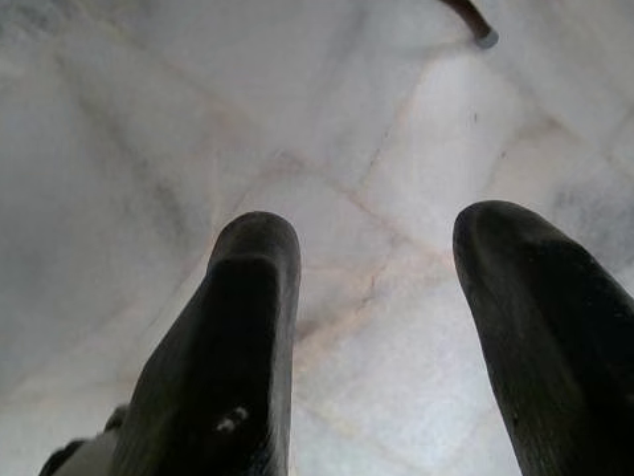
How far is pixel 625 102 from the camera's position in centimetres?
73.2

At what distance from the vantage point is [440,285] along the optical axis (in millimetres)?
683

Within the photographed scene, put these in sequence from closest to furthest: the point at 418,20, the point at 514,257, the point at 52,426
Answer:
the point at 514,257 < the point at 52,426 < the point at 418,20

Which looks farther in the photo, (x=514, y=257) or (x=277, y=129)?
(x=277, y=129)

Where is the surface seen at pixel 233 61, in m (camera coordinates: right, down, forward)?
(-0.106, -0.223, 0.665)

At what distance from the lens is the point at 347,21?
685 mm

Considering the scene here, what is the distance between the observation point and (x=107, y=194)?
638mm

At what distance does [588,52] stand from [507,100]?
14.2cm

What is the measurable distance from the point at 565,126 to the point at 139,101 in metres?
0.56

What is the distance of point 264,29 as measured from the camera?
67.1 centimetres

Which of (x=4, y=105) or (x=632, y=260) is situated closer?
(x=4, y=105)

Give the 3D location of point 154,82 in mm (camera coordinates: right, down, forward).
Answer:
(-203, -193, 651)

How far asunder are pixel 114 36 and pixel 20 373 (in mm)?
416

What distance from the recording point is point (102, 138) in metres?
0.64

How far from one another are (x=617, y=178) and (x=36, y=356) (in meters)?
0.77

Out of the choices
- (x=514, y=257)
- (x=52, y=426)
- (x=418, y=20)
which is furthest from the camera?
(x=418, y=20)

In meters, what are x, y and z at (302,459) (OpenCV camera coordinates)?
(-0.018, 0.263, 0.654)

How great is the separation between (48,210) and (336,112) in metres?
0.37

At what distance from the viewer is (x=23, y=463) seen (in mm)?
611

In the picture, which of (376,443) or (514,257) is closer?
(514,257)

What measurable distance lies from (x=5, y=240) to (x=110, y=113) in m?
0.19

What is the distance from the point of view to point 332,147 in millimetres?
676

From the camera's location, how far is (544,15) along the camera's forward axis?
0.72 metres
